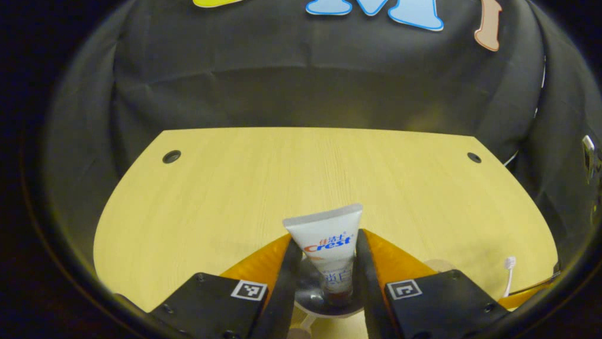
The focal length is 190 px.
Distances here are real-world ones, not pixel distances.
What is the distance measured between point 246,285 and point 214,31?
0.661 metres

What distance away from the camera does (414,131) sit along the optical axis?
0.593 meters

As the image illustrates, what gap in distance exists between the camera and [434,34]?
1.094 ft

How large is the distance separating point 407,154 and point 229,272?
20.63 inches

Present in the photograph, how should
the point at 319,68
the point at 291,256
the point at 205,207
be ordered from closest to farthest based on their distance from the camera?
the point at 291,256 → the point at 205,207 → the point at 319,68

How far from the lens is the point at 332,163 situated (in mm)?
440

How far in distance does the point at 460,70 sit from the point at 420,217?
2.081ft

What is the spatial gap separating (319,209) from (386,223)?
12.3cm

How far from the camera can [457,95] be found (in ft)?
1.560

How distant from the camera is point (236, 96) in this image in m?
0.528

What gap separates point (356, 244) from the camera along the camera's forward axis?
125mm

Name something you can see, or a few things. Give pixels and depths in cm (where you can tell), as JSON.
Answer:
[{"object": "toothpaste", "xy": [327, 242], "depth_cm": 10.7}, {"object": "cup", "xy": [332, 298]}]

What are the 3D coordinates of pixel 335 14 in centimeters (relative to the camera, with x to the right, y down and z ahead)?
(7.5, -49.5, 35.0)

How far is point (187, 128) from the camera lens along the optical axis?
0.596 metres

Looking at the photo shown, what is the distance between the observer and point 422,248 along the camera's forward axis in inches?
9.36

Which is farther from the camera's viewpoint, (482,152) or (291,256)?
(482,152)

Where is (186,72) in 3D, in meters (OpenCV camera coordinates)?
(-0.399, -0.345, 0.461)
